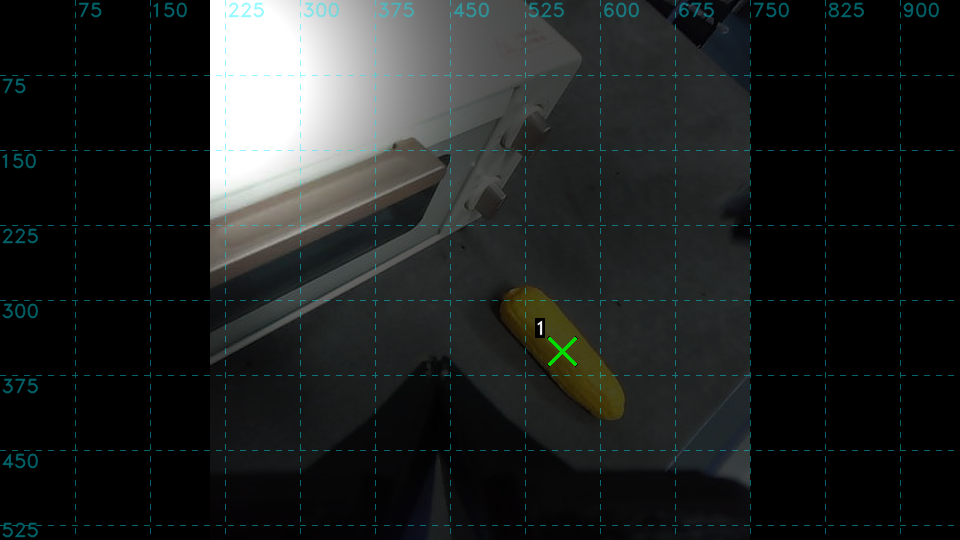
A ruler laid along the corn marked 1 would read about 141 millimetres.
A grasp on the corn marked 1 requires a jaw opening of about 45 millimetres.
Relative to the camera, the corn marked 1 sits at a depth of 429 millimetres.
